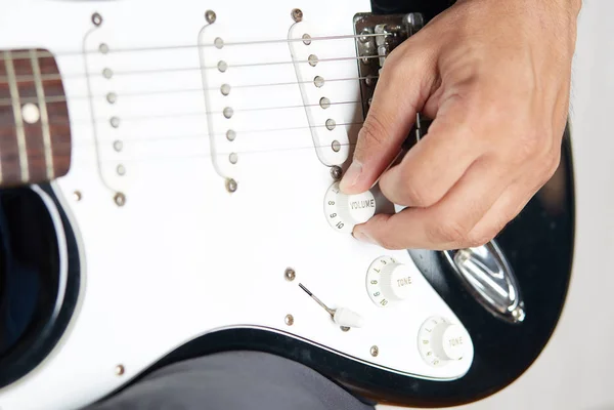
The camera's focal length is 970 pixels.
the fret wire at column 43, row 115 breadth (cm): 0.3
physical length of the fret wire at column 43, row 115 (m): 0.053
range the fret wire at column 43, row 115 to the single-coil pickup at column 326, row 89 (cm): 13.1
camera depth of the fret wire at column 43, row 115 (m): 0.397
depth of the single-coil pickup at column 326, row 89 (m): 0.454
